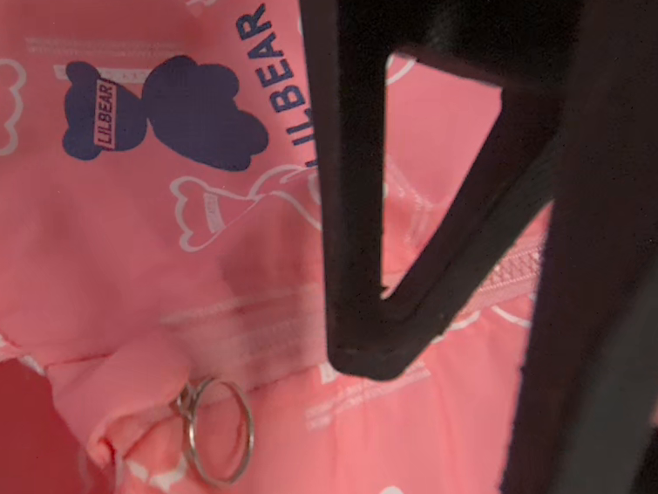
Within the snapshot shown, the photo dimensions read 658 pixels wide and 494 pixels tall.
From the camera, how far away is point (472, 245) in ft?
0.436

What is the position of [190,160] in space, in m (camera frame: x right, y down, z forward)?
(-0.046, -0.027, 0.191)

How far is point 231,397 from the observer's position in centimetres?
15.8

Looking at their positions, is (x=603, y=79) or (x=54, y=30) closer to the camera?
(x=603, y=79)

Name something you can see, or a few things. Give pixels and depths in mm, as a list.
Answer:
- dark blue bear logo (159, 113): 195 mm

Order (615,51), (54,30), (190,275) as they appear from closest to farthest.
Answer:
(615,51) < (190,275) < (54,30)

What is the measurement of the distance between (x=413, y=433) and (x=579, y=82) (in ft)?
0.429

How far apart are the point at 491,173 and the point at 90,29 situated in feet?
0.471

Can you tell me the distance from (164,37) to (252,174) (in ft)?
0.195

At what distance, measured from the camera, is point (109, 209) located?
173 millimetres

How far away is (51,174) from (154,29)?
6.7cm

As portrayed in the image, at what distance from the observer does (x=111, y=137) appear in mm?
186

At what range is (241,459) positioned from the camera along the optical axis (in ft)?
0.510

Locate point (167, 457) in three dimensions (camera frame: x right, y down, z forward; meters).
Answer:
(-0.033, 0.041, 0.119)

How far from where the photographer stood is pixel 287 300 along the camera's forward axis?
0.175 meters

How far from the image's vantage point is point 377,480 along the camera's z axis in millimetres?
176

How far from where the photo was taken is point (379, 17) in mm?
116
